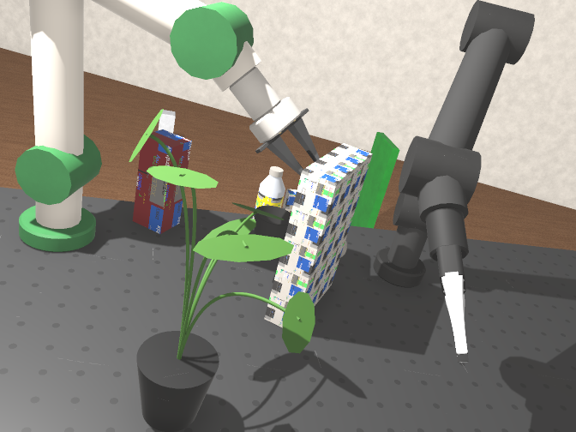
In terms of distance to the camera, between the spot at (x=407, y=265) and the box at (x=319, y=226) the larger belongs to the spot at (x=407, y=265).
The estimated depth of the spot at (x=403, y=182) from the camera is 77.8 cm.
The spot at (x=157, y=379) is at a depth of 65.3 cm.
The spot at (x=232, y=321) is at a depth of 92.9 cm.
The straight-line distance between the box at (x=319, y=226) and the spot at (x=407, y=265) is 38.0 cm.
Of the two, the spot at (x=328, y=296) and the spot at (x=387, y=233), the farther is the spot at (x=387, y=233).
